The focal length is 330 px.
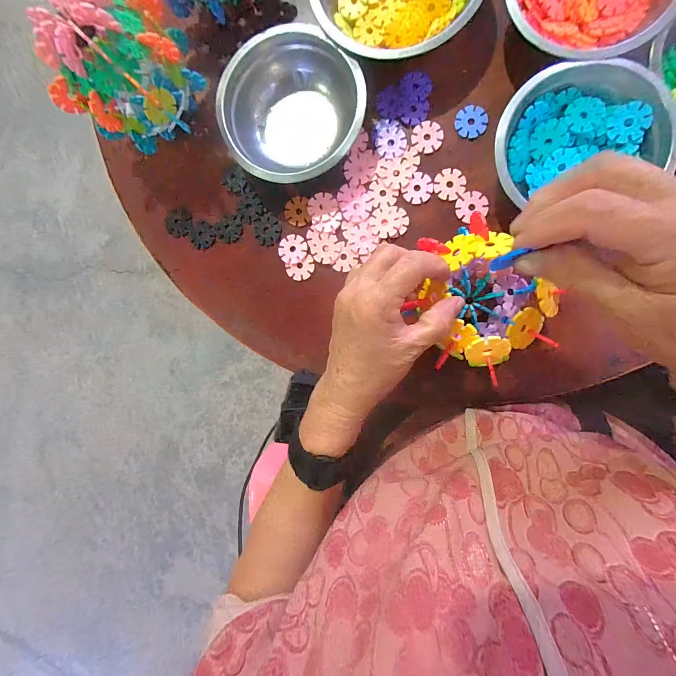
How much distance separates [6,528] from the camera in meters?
1.14

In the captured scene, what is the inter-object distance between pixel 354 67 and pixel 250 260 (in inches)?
8.44

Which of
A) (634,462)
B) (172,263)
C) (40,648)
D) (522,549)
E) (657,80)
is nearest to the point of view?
(522,549)

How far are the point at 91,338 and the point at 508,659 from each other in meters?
1.22

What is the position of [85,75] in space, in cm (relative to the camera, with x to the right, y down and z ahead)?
(-20.8, -21.9, 27.5)

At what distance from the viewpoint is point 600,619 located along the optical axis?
14.8 cm

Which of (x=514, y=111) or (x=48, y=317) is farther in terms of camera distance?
(x=48, y=317)

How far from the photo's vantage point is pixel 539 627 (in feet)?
0.50

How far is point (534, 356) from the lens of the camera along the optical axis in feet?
1.11

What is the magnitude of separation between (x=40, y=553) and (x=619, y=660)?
1602 millimetres

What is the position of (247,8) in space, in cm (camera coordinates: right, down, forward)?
(-9.5, -35.4, 34.1)

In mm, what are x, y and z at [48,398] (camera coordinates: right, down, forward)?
(-883, 179, 1078)

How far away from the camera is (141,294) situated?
1.01m

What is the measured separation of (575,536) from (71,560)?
1468mm

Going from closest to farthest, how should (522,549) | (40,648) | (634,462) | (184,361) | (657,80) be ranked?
(522,549) → (634,462) → (657,80) → (184,361) → (40,648)

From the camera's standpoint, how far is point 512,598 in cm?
16.3

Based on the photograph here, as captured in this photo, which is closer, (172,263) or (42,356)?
(172,263)

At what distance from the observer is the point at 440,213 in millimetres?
330

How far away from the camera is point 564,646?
14.5 centimetres

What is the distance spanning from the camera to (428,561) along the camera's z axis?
179mm

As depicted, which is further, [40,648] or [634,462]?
[40,648]

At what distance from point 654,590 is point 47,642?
70.12 inches

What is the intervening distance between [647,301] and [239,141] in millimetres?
358
